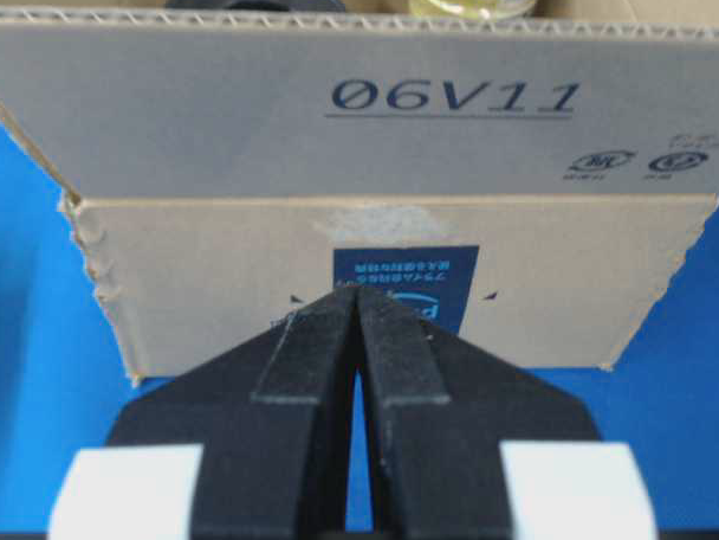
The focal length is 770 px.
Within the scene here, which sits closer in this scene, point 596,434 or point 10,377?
point 596,434

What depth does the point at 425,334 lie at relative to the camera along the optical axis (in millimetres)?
127

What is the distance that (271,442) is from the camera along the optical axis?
88 millimetres

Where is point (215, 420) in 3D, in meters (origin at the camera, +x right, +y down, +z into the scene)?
(-0.017, 0.018, 0.092)

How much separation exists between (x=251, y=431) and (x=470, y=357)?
0.122ft

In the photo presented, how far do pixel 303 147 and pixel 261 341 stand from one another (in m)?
0.087

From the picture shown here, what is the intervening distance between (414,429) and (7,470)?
0.231 m

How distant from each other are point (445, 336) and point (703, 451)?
0.212 metres

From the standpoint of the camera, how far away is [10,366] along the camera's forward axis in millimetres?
300

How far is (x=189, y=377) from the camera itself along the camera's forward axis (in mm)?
108

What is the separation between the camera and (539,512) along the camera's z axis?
3.09 inches

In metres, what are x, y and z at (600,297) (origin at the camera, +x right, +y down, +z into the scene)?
(0.087, 0.010, 0.277)

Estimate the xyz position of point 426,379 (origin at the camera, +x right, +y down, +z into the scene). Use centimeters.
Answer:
(0.9, 1.5, 10.5)

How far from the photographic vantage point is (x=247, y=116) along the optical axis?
184mm

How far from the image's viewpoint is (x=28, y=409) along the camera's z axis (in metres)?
0.289

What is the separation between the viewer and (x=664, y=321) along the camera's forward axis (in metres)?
0.330

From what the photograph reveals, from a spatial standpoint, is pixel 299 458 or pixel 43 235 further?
pixel 43 235

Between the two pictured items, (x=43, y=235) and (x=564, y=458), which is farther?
(x=43, y=235)

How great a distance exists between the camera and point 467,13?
389 millimetres

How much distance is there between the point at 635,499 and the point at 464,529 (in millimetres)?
18

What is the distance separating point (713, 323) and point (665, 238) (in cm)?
10.1
